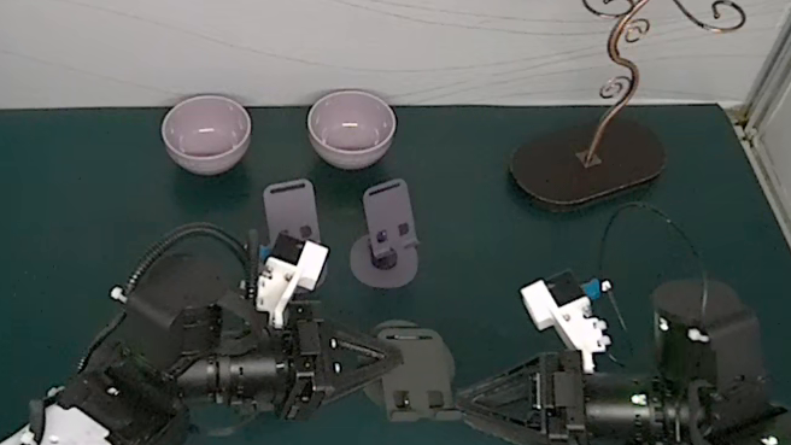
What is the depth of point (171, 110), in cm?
115.8
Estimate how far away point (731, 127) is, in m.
1.250
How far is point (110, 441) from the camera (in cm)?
58.7
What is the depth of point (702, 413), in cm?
62.3
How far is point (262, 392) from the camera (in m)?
0.679
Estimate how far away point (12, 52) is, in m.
1.190
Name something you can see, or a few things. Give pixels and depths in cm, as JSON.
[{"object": "brown metal jewelry stand", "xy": [586, 164], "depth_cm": 117.2}]
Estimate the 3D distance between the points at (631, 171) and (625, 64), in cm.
16.4
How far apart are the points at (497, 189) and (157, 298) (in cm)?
67.7
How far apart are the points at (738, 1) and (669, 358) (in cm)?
43.1
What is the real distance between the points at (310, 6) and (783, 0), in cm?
61.1
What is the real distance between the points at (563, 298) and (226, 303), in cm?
28.6
